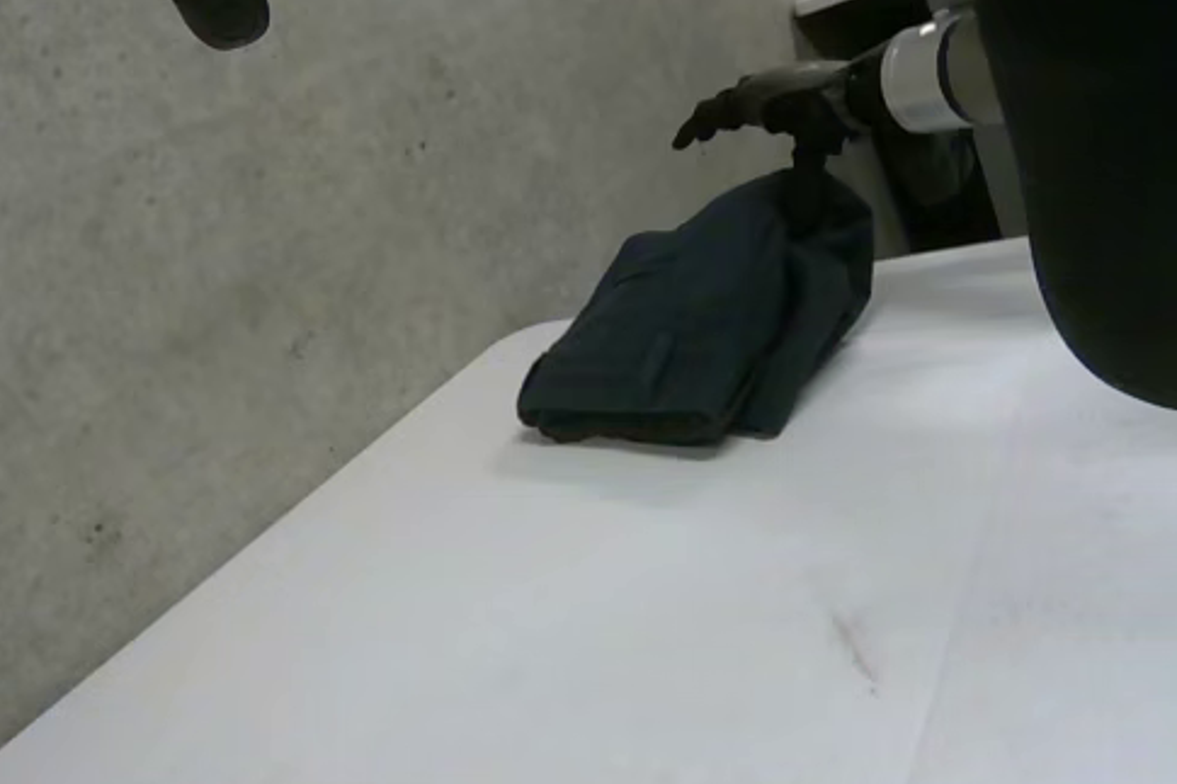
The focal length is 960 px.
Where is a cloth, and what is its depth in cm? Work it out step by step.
Location: (714, 314)
Endpoints: (627, 438), (824, 174)
Apparent size = sqrt((824 - 627)^2 + (438 - 174)^2) = 329 px
Physical size: about 21.8 cm
Depth = focal length * physical size / apparent size = 960 * 21.8 / 329 = 63.6 cm
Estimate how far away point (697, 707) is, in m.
0.37
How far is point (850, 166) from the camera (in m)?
1.77
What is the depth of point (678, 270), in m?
0.64
